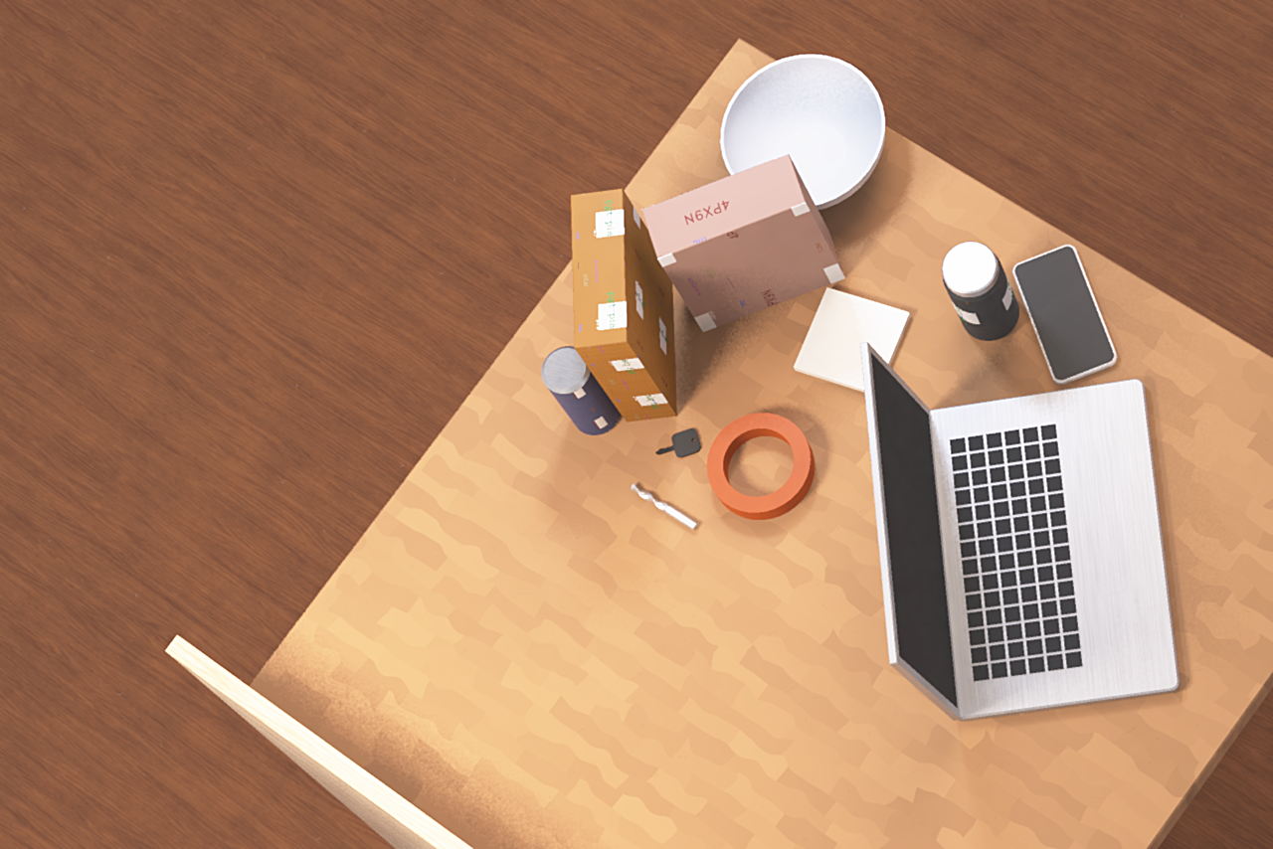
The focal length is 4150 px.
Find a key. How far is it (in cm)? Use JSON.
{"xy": [683, 443], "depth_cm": 437.3}
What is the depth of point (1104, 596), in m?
4.191
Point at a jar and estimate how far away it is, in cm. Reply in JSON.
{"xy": [980, 291], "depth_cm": 421.2}
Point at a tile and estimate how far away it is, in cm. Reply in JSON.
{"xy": [844, 335], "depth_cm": 436.4}
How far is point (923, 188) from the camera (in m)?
4.412
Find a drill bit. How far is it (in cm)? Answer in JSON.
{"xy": [666, 508], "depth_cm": 434.5}
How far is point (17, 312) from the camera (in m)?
5.532
